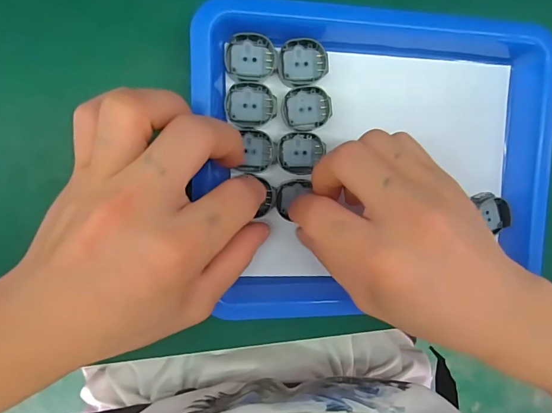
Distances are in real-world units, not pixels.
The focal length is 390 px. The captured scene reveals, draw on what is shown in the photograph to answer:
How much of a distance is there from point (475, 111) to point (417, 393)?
0.655 feet

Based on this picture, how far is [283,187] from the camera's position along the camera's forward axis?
23.4 cm

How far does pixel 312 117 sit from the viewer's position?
9.05 inches

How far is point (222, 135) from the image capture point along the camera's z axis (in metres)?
0.176

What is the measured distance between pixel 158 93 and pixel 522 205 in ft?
0.743

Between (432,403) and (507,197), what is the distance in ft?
0.502

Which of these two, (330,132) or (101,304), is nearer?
(101,304)

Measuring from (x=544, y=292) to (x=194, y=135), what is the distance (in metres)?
0.187

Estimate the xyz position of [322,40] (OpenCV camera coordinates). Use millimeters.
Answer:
(28, -100, 231)

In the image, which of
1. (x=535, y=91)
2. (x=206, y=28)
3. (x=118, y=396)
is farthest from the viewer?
(x=118, y=396)

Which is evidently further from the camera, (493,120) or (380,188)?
(493,120)

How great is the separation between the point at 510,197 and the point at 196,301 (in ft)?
0.692

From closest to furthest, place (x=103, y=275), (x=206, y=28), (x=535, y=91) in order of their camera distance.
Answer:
(x=103, y=275), (x=206, y=28), (x=535, y=91)

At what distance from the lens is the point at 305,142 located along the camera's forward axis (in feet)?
0.757

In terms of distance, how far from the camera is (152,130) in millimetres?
166

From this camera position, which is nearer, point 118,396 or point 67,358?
point 67,358

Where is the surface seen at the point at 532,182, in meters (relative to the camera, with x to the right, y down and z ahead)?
(0.164, -0.015, 0.235)

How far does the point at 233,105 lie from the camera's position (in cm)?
22.4

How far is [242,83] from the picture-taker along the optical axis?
223mm

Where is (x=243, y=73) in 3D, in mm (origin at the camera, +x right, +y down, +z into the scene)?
(-18, -75, 222)

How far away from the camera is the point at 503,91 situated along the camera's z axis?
24.5 centimetres

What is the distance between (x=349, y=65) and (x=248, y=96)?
0.063 meters

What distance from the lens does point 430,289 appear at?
161 mm
